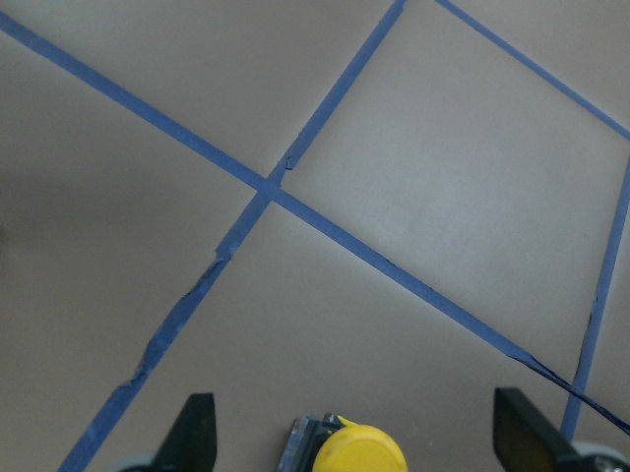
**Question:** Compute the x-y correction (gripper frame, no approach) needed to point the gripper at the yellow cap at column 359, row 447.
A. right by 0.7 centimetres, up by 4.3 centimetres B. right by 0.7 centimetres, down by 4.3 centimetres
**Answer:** B

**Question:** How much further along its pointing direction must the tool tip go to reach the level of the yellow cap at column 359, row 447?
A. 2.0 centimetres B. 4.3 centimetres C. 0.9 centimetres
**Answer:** B

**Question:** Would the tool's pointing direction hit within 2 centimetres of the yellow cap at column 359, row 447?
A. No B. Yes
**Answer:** A

